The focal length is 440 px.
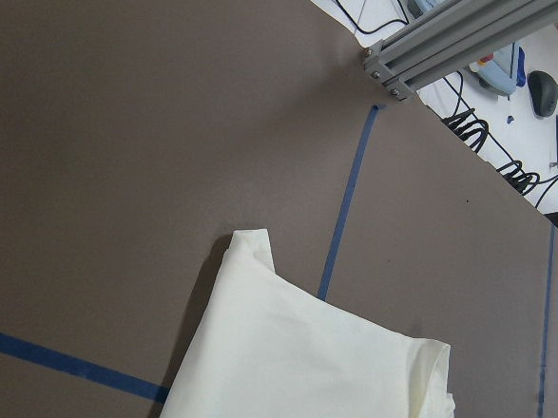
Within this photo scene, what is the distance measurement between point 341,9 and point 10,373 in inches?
23.74

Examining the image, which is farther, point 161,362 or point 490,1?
point 490,1

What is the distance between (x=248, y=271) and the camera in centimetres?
34.9

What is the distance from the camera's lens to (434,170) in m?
0.533

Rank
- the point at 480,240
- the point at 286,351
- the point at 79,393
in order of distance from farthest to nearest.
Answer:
the point at 480,240 > the point at 286,351 > the point at 79,393

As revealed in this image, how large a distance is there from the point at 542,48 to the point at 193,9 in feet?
3.207

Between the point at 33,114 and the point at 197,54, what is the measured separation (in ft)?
0.457

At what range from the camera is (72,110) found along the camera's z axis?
12.12 inches

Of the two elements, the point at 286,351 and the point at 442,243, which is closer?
the point at 286,351

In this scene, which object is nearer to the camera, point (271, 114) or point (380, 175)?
point (271, 114)

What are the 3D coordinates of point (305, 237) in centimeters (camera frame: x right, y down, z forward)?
(2.4, 2.6, 40.2)

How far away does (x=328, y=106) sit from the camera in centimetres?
44.9

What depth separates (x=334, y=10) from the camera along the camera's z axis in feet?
2.098

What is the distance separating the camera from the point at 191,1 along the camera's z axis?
38.0 centimetres

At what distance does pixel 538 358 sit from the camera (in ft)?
1.932

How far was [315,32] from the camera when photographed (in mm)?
459

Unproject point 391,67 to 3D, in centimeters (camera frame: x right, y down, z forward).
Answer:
(12.1, -15.2, 47.5)

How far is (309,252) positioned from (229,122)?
13.5cm

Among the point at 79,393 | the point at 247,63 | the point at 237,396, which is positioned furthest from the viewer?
the point at 247,63

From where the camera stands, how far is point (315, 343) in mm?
382

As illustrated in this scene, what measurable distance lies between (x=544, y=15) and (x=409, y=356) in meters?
0.337

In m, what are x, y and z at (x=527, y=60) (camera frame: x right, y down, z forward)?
(0.550, -0.330, 0.969)

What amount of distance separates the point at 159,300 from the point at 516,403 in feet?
1.565
